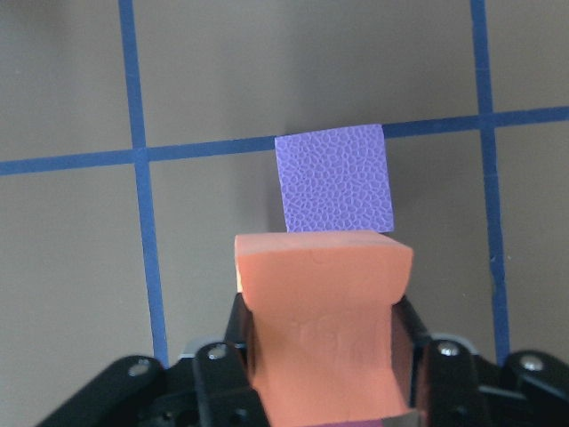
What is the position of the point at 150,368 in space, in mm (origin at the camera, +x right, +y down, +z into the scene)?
(-35, 39, 104)

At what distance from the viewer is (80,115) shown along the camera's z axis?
28.9cm

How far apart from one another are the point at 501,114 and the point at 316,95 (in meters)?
0.127

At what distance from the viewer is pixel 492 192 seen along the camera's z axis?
286 millimetres

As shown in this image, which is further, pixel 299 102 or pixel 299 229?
pixel 299 102

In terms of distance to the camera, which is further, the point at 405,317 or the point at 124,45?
the point at 124,45

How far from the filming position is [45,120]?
290 mm

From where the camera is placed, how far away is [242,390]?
8.8cm

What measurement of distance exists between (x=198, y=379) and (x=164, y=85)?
23.6cm

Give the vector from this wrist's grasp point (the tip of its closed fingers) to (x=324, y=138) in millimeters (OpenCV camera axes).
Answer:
(6, -78, 65)

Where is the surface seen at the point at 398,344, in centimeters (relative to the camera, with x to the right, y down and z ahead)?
(3.5, 4.3, 13.6)

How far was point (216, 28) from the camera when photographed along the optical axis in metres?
0.284

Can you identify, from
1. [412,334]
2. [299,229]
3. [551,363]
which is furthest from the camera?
[299,229]

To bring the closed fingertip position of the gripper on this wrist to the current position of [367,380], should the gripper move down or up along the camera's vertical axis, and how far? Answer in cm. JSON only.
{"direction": "down", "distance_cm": 2.0}

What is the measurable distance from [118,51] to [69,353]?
21.7 centimetres

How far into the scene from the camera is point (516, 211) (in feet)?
0.938

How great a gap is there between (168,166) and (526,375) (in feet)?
0.814

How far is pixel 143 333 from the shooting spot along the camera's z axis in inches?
11.62

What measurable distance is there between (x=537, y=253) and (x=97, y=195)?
309mm

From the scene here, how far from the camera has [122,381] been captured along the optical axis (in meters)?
0.098

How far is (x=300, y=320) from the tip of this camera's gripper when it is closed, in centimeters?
1.9

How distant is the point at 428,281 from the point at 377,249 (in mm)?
168

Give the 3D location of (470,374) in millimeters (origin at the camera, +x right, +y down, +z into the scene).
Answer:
(42, 38, 98)

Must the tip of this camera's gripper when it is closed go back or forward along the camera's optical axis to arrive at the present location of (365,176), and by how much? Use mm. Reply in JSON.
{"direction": "forward", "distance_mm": 65}

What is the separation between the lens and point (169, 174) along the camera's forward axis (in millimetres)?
290

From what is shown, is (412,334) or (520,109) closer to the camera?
(412,334)

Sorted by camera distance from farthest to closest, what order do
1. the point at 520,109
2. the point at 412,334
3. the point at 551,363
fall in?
the point at 520,109 > the point at 412,334 > the point at 551,363
